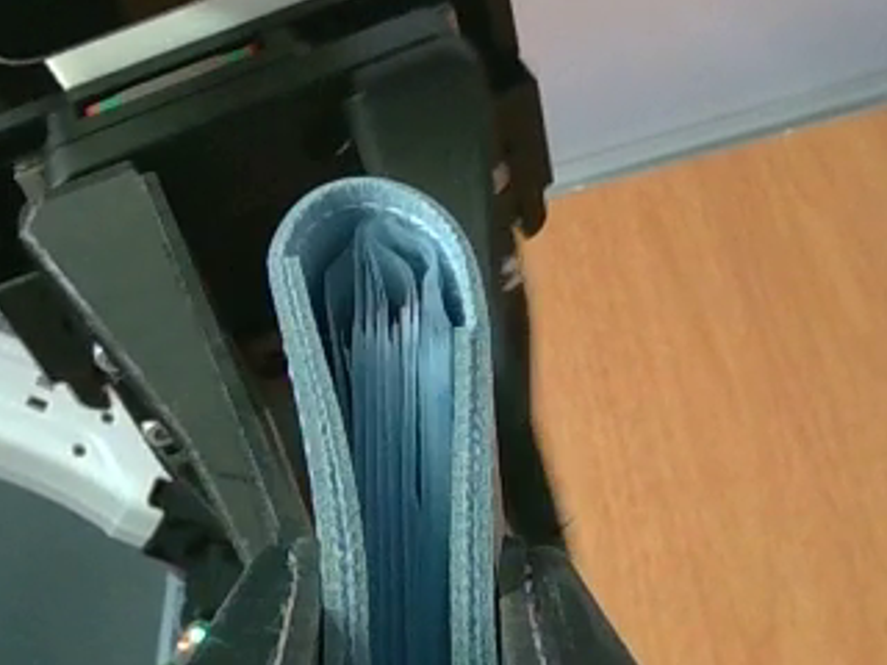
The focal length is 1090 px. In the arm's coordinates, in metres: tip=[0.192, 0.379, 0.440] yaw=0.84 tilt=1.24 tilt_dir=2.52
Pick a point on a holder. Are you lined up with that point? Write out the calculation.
Holder: pixel (406, 394)
Where the gripper would land if lowered straight down: (409, 605)
Error right in the image ~ 0.003 m
Error up in the image ~ 0.015 m
Image right, in the arm's axes = (cos(yaw), sin(yaw)) = (cos(0.84), sin(0.84)) = (0.667, 0.745)
Image up, in the arm's axes = (-sin(yaw), cos(yaw)) = (-0.745, 0.667)
Move = error right * image right + error up * image up = 0.003 * (0.667, 0.745) + 0.015 * (-0.745, 0.667) = (-0.009, 0.012) m
New position = tip + move = (0.192, 0.379) + (-0.009, 0.012) = (0.183, 0.391) m
Distance to move = sqrt((-0.009)**2 + 0.012**2) = 0.015 m
Lined up (within 0.02 m)? 0.015 < 0.02, so yes
